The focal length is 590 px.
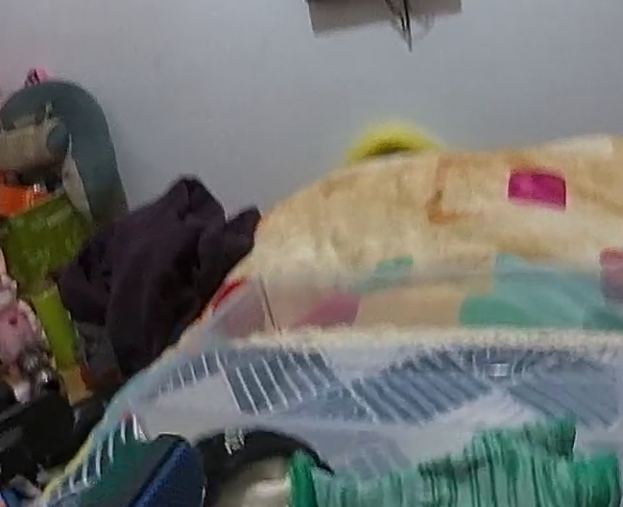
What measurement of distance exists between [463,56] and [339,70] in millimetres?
345

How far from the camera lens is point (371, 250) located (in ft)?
2.585

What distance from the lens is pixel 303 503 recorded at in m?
0.177

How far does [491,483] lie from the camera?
166mm

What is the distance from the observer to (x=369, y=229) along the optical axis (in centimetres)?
83.0

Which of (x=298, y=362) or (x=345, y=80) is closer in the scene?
(x=298, y=362)

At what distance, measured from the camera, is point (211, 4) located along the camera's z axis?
1641 mm

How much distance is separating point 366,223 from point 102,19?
139.2 cm

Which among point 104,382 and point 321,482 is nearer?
point 321,482

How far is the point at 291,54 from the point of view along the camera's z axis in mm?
1636

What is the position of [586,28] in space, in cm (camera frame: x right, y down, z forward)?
(69.9, -61.3, 137.6)

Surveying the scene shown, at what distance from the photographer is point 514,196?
787mm

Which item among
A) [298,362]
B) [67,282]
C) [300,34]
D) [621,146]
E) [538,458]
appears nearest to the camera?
[538,458]

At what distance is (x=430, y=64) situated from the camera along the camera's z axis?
5.053 ft

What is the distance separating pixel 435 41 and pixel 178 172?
891 mm

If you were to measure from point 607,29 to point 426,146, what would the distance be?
598mm

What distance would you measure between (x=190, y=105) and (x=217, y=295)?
1091mm

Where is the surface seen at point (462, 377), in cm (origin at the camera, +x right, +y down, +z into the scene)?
(9.4, 7.9, 36.1)

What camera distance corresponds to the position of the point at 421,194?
2.786ft

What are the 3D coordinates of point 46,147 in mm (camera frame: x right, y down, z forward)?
(-849, -335, 1732)

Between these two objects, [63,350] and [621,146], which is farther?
[63,350]

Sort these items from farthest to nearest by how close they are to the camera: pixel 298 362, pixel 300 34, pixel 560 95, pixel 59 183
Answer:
pixel 59 183 → pixel 300 34 → pixel 560 95 → pixel 298 362

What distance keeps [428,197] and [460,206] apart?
62 millimetres
